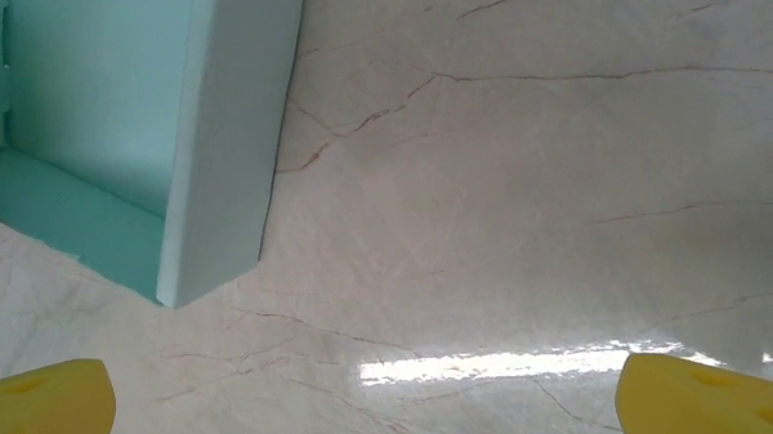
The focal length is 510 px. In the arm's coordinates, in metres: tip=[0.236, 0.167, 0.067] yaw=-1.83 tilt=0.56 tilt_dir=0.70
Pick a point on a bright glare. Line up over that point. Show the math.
Bright glare: pixel (597, 358)
Where the gripper would land: (454, 287)
Offset right in the picture ≈ 0.038 m
Offset up in the picture ≈ -0.014 m
Picture right, in the arm's axes = (cos(yaw), sin(yaw)) = (cos(-1.83), sin(-1.83)) = (-0.256, -0.967)
Picture up, in the arm's axes = (-sin(yaw), cos(yaw)) = (0.967, -0.256)
Move = offset right * picture right + offset up * picture up = 0.038 * (-0.256, -0.967) + (-0.014) * (0.967, -0.256) = (-0.023, -0.033) m
Target = tip + move = (0.236, 0.167) + (-0.023, -0.033) = (0.213, 0.134) m
Length of the move = sqrt((-0.023)^2 + (-0.033)^2) = 0.040 m
Lined up to begin with (within 0.02 m)? 0.040 >= 0.02, so no
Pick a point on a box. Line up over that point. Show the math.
Box: pixel (126, 13)
Where the gripper would land: (454, 287)
Offset right in the picture ≈ -0.118 m
Offset up in the picture ≈ 0.087 m
Picture right, in the arm's axes = (cos(yaw), sin(yaw)) = (cos(-1.83), sin(-1.83)) = (-0.256, -0.967)
Picture up, in the arm's axes = (-sin(yaw), cos(yaw)) = (0.967, -0.256)
Move = offset right * picture right + offset up * picture up = -0.118 * (-0.256, -0.967) + 0.087 * (0.967, -0.256) = (0.114, 0.092) m
Target = tip + move = (0.236, 0.167) + (0.114, 0.092) = (0.350, 0.259) m
Length of the move = sqrt(0.114^2 + 0.092^2) = 0.146 m
Lined up to begin with (within 0.02 m)? 0.146 >= 0.02, so no
